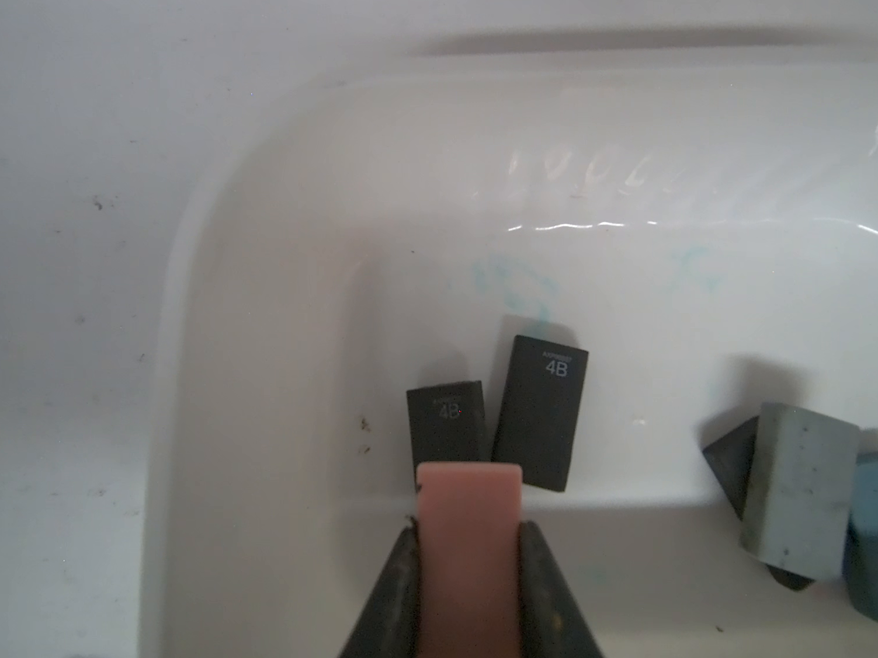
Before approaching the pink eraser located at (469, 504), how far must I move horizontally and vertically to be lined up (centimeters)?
0.1 centimeters to the right; 1.4 centimeters up
